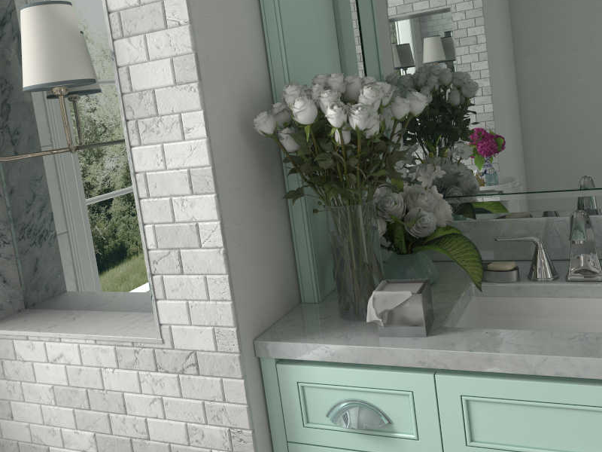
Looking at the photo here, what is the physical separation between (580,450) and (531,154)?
900 millimetres

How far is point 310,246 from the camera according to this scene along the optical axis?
6.31ft

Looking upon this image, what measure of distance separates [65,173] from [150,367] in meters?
0.66

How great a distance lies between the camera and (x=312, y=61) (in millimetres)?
1990

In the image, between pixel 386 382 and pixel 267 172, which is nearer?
pixel 386 382

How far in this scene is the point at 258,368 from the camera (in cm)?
174

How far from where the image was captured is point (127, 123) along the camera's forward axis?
1646 mm

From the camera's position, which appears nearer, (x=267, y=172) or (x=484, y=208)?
(x=267, y=172)

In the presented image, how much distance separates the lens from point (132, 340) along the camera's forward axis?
1.80m

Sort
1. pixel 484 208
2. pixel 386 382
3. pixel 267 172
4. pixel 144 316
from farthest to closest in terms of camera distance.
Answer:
1. pixel 484 208
2. pixel 144 316
3. pixel 267 172
4. pixel 386 382

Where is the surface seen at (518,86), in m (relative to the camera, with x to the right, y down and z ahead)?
(0.65, -0.42, 2.00)

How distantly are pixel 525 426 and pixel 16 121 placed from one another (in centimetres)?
167

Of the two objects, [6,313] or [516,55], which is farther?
[6,313]

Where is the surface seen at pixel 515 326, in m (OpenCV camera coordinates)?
(0.59, 0.27, 1.89)

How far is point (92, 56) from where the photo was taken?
6.13 ft

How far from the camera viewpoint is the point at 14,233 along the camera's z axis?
7.09 feet

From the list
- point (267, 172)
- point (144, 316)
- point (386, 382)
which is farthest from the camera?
point (144, 316)

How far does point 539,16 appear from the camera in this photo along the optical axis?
1.93 m

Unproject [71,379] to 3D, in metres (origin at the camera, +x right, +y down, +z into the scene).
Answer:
(-0.66, 0.44, 1.93)

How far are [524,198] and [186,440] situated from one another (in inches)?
47.5

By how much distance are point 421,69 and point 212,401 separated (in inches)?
46.5

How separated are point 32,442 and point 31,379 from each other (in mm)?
216

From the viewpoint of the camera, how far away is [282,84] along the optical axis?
1.84 metres
